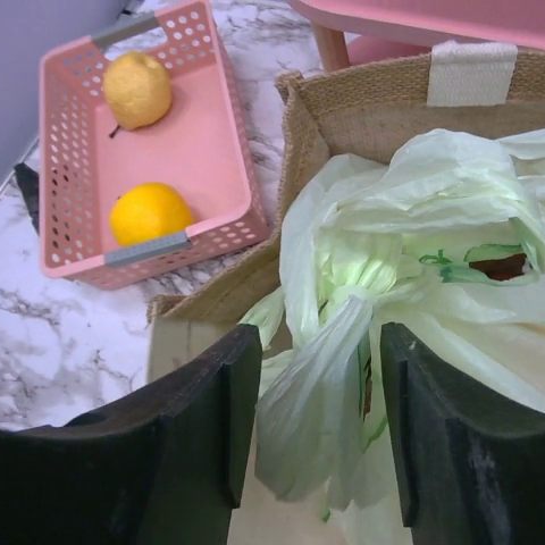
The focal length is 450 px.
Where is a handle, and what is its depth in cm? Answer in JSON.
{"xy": [178, 241], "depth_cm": 39.5}
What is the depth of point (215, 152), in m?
0.52
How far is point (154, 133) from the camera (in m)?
0.55
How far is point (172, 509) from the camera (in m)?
0.07
